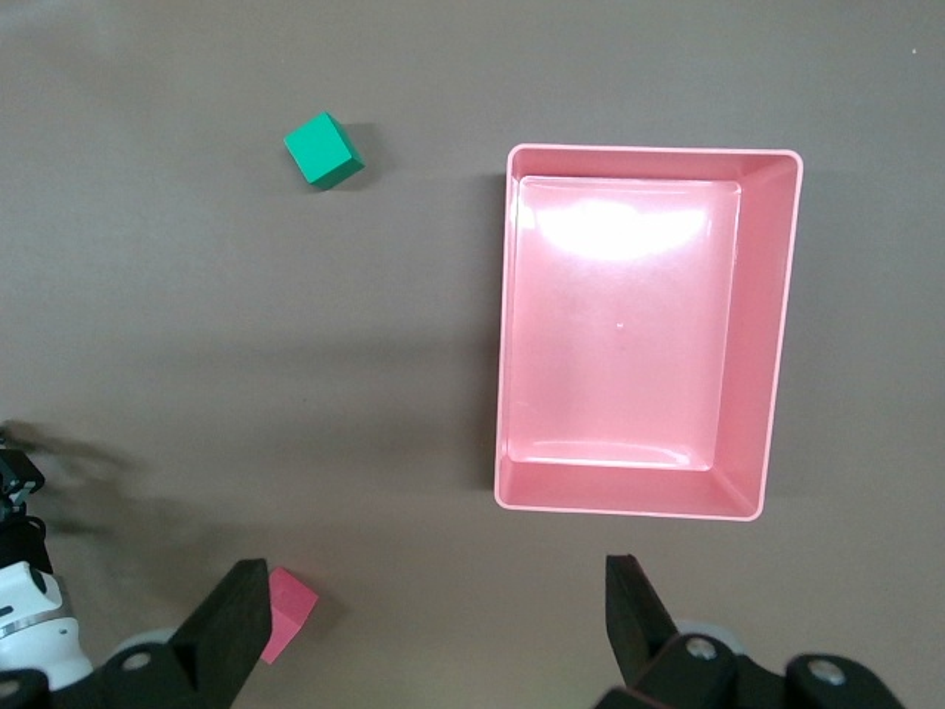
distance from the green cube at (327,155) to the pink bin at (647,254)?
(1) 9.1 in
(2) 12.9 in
2
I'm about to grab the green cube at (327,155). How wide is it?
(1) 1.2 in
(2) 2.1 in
2
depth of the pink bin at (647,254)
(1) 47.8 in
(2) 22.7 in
2
